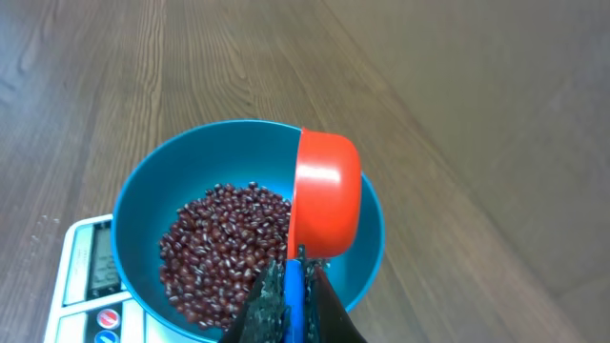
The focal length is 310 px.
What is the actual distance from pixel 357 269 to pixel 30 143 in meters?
0.358

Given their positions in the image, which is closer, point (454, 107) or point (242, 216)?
point (242, 216)

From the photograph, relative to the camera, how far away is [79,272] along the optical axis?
23.1 centimetres

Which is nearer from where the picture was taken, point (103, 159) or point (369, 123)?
point (103, 159)

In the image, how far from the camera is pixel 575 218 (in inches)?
11.38

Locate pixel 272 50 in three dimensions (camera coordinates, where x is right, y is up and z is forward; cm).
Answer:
(-5.5, 21.6, 56.1)

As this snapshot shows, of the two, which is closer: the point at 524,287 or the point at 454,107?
the point at 524,287

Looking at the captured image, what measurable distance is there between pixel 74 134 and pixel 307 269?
0.367 meters

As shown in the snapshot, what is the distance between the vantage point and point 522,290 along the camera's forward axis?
31.1 centimetres

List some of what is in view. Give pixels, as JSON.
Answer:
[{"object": "orange scoop", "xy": [327, 194]}]

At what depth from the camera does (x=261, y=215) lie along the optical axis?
0.820ft

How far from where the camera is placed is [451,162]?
0.431m

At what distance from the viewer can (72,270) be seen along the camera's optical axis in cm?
23.2

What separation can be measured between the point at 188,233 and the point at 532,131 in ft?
1.142

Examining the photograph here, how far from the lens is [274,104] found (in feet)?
1.479

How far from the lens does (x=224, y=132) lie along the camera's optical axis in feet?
0.813

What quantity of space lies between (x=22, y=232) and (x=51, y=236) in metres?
0.023

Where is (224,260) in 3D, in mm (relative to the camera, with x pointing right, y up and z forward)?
(-53, -61, 209)
